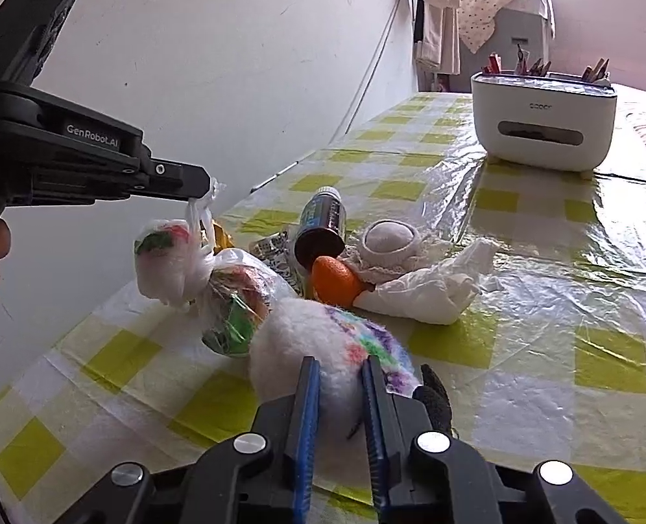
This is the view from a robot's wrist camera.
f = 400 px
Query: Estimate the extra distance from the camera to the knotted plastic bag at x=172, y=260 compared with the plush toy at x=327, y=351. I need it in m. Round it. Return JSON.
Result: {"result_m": 0.07}
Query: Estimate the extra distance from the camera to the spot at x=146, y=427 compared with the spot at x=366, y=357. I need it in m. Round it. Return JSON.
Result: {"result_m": 0.10}
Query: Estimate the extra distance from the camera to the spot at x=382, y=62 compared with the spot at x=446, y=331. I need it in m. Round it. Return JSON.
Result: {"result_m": 1.01}
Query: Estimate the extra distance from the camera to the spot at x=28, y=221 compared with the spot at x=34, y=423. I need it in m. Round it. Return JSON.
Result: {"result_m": 0.21}
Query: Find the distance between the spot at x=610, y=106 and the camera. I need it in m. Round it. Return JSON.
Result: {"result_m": 0.37}
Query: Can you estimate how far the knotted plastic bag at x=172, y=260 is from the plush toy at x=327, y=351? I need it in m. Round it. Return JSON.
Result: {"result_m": 0.11}
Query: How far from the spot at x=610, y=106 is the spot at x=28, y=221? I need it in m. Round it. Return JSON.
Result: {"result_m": 0.77}
